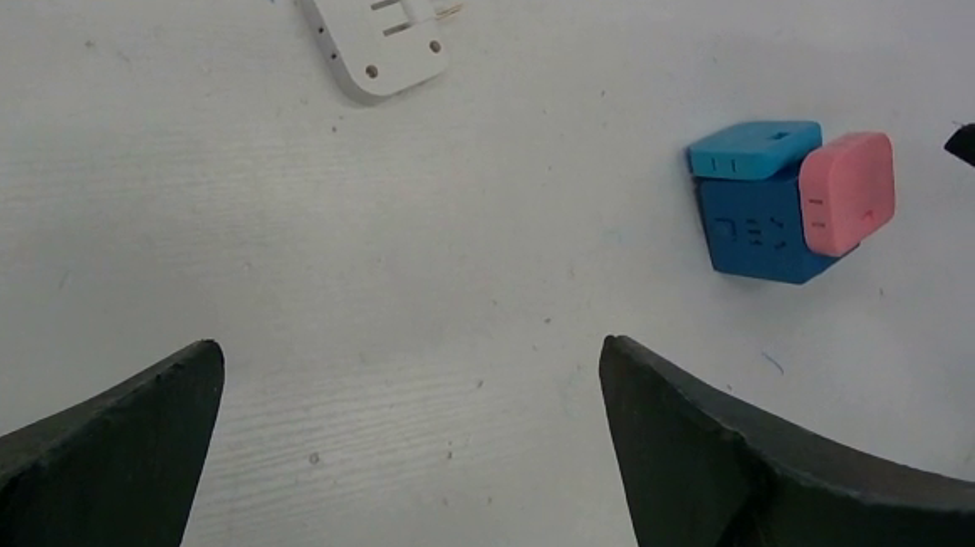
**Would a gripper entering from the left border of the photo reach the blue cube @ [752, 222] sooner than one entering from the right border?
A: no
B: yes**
A: no

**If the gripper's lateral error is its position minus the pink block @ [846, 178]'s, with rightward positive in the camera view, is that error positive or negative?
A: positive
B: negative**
B: negative

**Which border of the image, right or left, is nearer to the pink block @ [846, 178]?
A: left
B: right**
B: right

